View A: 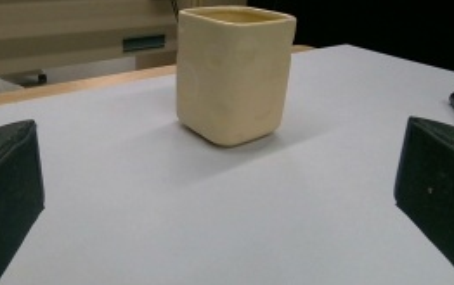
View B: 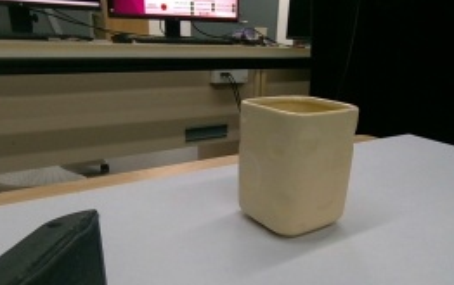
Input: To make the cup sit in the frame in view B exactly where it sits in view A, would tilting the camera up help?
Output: no
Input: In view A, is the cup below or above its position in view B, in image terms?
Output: above
